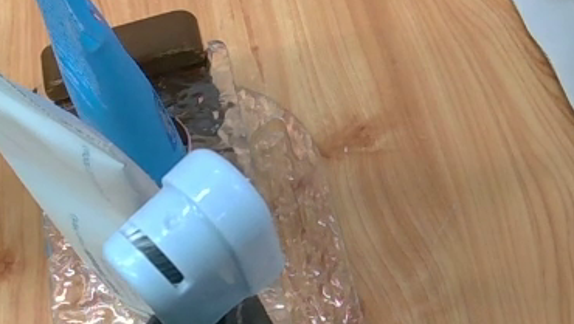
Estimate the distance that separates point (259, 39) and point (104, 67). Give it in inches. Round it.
Roughly 7 in.
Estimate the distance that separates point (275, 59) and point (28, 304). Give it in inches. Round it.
Roughly 6 in.
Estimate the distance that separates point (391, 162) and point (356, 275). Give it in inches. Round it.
Roughly 2 in.
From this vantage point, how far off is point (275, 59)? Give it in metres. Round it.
0.33 m.
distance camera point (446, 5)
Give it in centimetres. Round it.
I'd say 34 cm.
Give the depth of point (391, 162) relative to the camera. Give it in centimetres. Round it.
30 cm, roughly.
